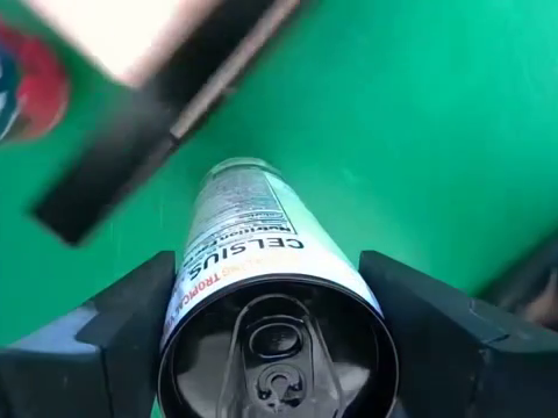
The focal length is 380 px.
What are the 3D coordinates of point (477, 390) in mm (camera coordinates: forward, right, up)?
(66, 33, -30)

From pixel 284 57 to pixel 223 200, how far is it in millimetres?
126

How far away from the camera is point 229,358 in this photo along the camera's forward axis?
81 millimetres

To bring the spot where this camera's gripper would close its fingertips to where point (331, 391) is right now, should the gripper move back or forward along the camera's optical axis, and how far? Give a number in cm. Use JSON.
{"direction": "back", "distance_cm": 2.4}

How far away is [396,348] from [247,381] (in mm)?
35

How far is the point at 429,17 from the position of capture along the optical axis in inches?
9.10

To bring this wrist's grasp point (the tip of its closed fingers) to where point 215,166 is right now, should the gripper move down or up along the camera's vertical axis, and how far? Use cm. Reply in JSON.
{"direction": "up", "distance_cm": 4.6}

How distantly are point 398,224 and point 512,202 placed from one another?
0.08 metres

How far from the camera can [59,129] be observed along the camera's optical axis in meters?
0.23

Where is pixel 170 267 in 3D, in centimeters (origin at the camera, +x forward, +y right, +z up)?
(9.3, -2.7, -1.5)

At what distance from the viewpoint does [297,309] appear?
8.5 centimetres

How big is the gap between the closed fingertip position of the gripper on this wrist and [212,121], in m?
0.15

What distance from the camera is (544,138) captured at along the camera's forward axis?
259 millimetres

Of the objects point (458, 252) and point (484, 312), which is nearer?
point (484, 312)

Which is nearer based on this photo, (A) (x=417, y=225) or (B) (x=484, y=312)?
(B) (x=484, y=312)

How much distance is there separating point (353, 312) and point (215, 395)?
0.120 feet

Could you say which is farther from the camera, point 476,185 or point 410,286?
point 476,185

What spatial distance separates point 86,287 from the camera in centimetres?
25.6

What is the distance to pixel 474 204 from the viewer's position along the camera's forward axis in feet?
0.88

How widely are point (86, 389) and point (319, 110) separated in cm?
21.3

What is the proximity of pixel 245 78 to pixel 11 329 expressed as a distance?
247 millimetres

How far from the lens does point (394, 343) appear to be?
87 millimetres

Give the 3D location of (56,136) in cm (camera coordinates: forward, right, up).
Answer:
(22.6, -14.1, 4.6)

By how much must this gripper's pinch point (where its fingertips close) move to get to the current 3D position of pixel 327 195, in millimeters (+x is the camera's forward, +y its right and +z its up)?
(146, 31, 28)

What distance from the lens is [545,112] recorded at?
25.5cm
